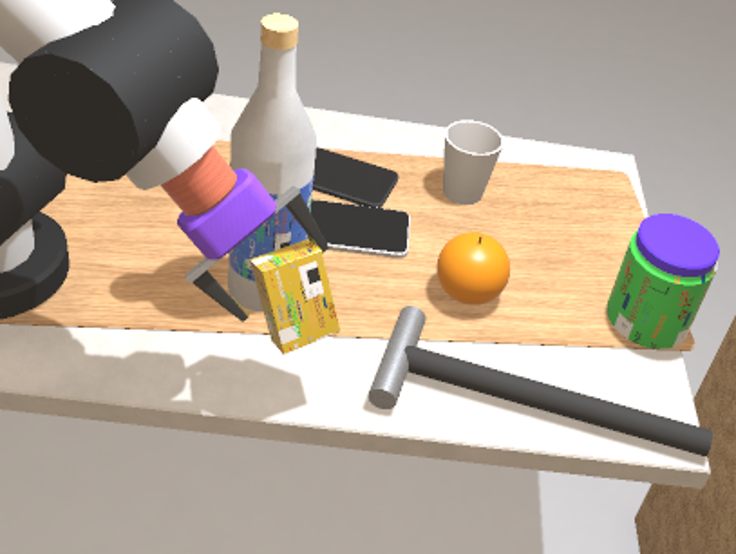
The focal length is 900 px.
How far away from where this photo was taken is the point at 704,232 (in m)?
0.89

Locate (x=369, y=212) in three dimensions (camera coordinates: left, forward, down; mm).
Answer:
(-3, 1029, -74)

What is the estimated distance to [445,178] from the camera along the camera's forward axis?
106.0 cm

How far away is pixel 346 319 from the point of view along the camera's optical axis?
3.013 feet

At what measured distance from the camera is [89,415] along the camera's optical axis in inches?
33.02

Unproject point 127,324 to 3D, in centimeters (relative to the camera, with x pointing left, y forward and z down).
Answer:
(22.4, 88.8, 4.2)

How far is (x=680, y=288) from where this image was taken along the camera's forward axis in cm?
86.1

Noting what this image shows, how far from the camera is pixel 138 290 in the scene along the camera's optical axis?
92.1 cm

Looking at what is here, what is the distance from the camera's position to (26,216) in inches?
33.22

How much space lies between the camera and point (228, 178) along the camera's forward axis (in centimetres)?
71.2

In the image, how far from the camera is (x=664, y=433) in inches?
32.44
